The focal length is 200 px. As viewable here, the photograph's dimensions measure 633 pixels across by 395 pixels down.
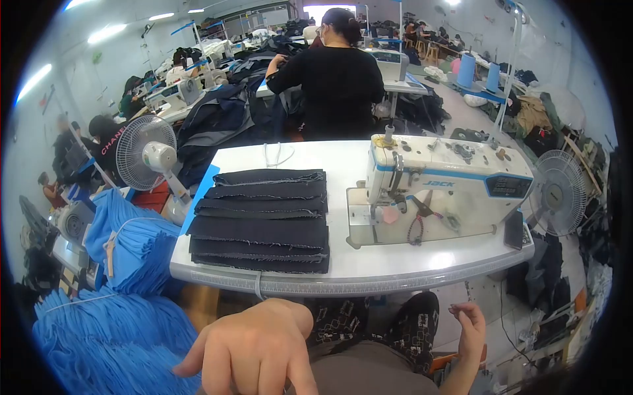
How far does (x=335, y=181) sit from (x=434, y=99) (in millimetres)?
2158

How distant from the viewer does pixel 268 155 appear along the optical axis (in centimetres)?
69.7

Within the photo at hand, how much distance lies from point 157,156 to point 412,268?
0.91m

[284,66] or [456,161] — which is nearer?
[456,161]

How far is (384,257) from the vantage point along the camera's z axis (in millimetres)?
444

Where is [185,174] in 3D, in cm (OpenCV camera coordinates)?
(-66.8, -12.5, 90.6)

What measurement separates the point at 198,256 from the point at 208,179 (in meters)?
0.32

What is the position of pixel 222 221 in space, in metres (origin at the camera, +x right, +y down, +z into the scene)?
(-0.220, 0.056, 0.455)

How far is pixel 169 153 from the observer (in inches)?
24.58

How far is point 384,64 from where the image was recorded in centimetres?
107.8

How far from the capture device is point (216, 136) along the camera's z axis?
37.76 inches

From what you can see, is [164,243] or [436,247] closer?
[436,247]

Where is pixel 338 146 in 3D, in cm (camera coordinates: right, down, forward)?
(9.3, -18.8, 71.3)

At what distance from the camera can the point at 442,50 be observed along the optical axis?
9.409 ft

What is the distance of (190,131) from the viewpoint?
89.4 centimetres

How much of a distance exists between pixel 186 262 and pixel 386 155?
538 mm

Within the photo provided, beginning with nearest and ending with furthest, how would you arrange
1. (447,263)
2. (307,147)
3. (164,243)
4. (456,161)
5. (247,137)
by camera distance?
(456,161)
(447,263)
(164,243)
(307,147)
(247,137)

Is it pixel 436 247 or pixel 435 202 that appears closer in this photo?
pixel 436 247

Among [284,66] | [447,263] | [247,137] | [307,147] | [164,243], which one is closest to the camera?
[447,263]

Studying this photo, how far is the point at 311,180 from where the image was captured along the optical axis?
1.783 feet

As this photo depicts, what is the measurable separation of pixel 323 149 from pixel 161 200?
1.01 m

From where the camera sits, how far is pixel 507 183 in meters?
0.31

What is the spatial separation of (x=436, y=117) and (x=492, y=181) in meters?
2.00
